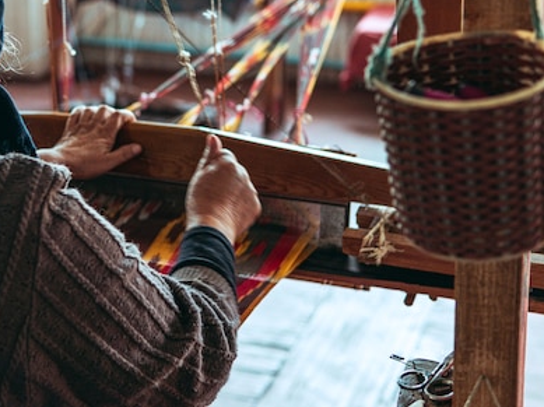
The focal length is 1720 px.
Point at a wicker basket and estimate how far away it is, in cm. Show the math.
Pixel: (476, 141)
Edge pixels: (467, 35), (481, 259)
Apparent span = √((481 − 467)² + (259 − 35)²) = 224 px
True span ≈ 23.6 cm
Depth = focal length × true span / apparent span = 1720 × 23.6 / 224 = 181.2 cm
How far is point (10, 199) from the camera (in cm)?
205.4
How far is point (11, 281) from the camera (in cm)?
204.5
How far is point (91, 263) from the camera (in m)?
2.079
